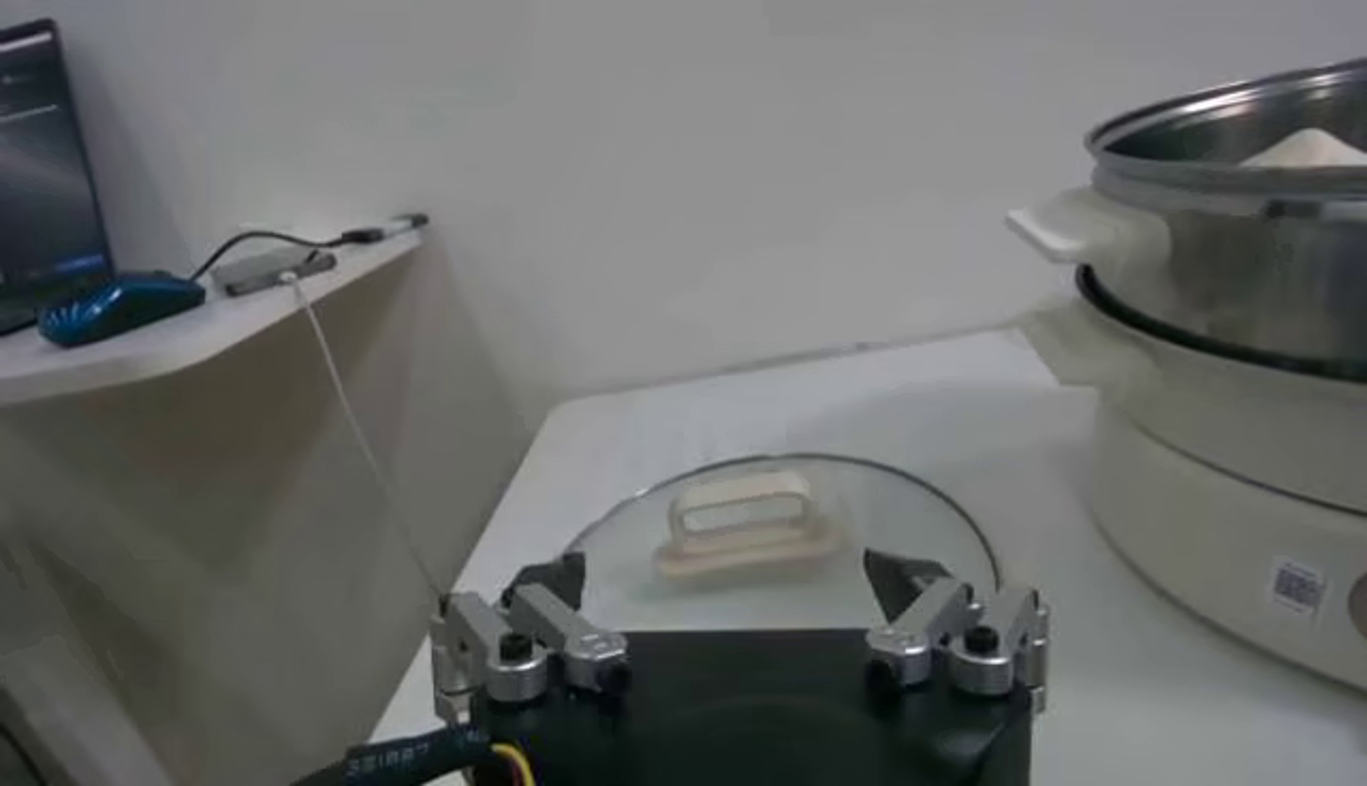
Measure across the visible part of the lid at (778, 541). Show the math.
Actual size ≈ 27.4 cm
Opposite edges: (571, 545), (983, 538)
Size in pixels = √((983 - 571)² + (545 - 538)²) = 412 px
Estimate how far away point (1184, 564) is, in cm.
32.5
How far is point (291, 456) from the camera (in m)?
0.835
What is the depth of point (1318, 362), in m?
0.246
